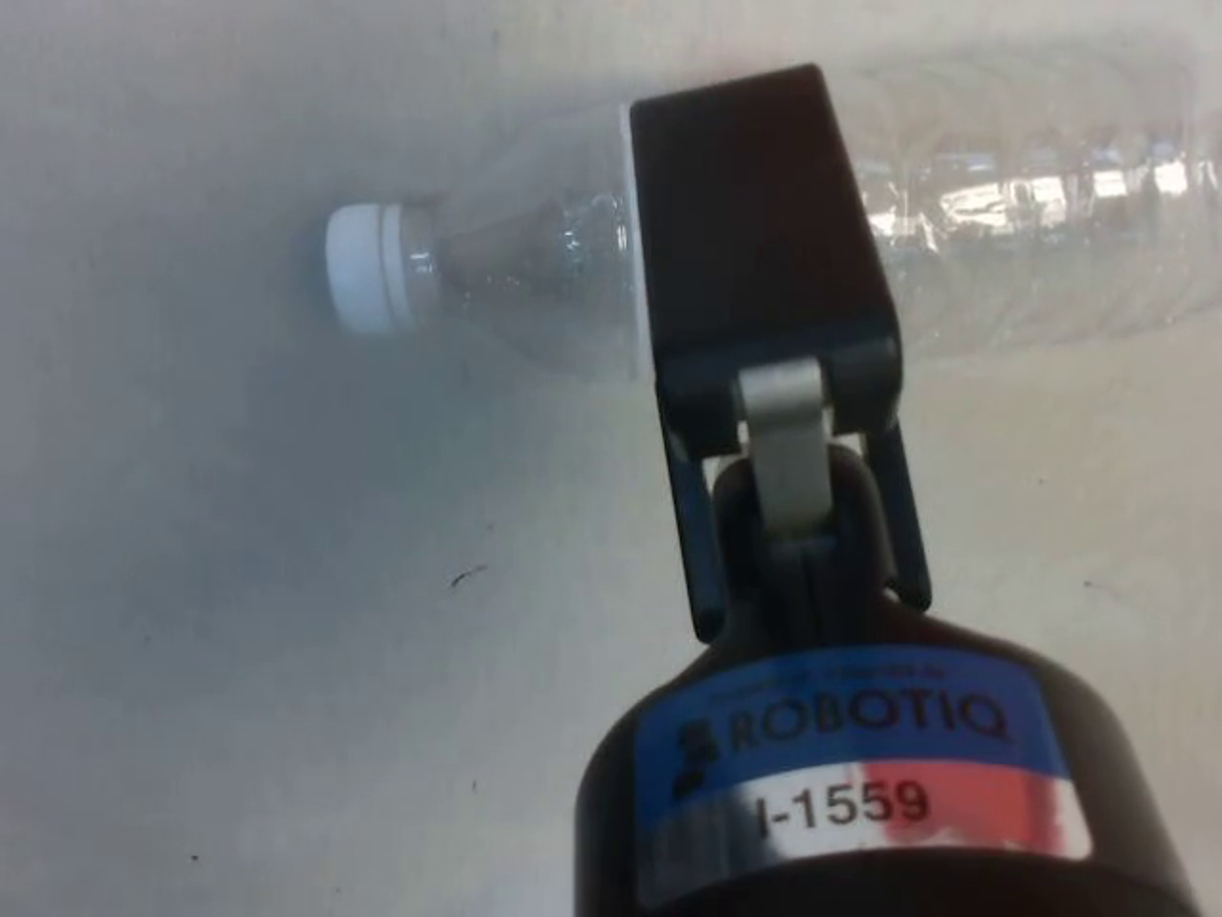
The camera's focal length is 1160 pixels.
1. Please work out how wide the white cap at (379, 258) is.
2.5 cm
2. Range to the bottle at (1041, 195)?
25.7 cm
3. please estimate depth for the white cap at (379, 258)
27.7 cm
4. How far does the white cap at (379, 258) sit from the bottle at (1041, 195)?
15.2 cm
